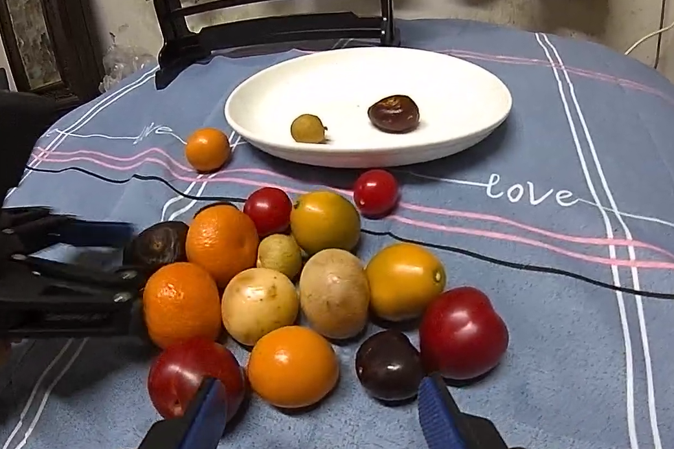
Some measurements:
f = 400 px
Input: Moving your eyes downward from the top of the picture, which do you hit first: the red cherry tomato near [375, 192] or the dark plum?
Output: the red cherry tomato
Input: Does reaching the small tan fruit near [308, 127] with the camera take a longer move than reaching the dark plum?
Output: yes
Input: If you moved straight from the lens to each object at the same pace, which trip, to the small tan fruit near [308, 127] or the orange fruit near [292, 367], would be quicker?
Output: the orange fruit
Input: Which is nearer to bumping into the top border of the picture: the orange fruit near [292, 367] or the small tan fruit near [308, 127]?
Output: the small tan fruit
